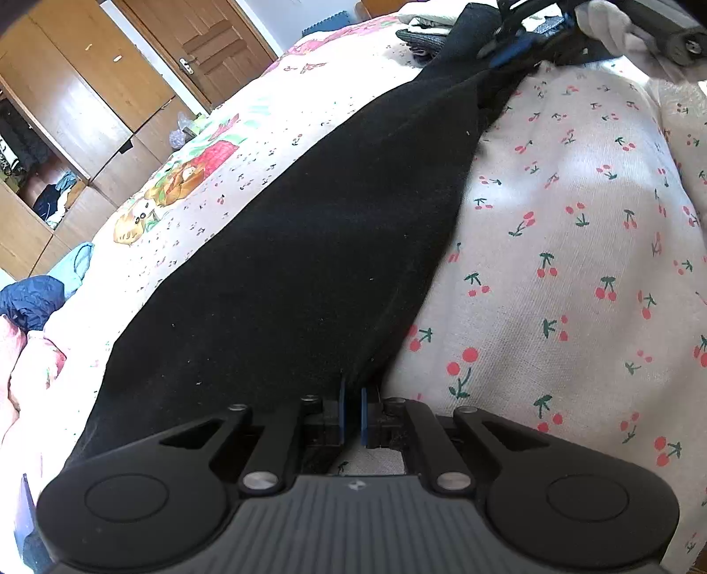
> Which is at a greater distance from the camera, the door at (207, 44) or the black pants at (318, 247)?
The door
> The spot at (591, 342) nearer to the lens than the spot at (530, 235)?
Yes
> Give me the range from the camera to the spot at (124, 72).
1274 millimeters
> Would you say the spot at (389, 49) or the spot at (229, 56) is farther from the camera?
The spot at (229, 56)
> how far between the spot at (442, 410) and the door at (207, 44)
3110 millimeters
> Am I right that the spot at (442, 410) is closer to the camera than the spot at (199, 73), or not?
Yes
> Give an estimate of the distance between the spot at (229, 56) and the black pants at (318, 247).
3020 millimeters
